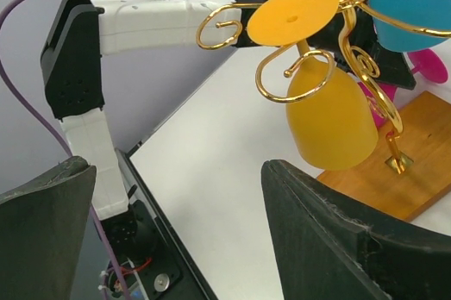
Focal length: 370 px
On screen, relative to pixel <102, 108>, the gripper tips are lower.
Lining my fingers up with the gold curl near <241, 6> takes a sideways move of 7 centimetres right.
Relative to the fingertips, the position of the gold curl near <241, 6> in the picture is higher.
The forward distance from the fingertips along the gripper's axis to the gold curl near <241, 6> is 31 centimetres.
